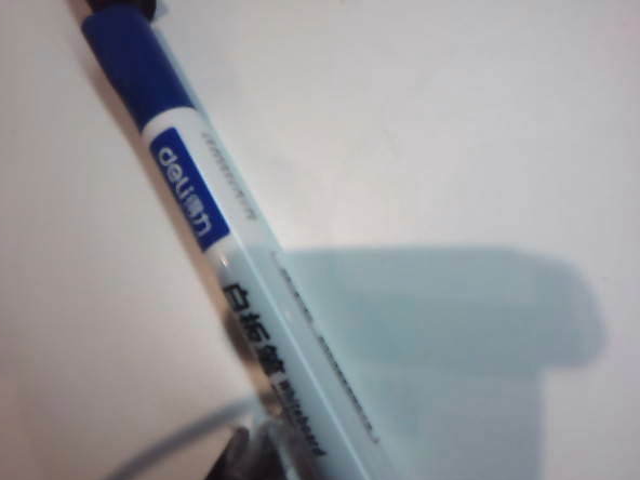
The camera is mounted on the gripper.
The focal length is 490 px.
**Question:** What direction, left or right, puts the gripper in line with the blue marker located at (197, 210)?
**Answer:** It's left for the blue marker located at (197, 210).

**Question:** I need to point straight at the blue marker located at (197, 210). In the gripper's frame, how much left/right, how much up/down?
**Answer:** You'd move 0.6in to the left and 1.2in up.

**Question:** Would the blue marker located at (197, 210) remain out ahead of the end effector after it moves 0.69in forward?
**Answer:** yep

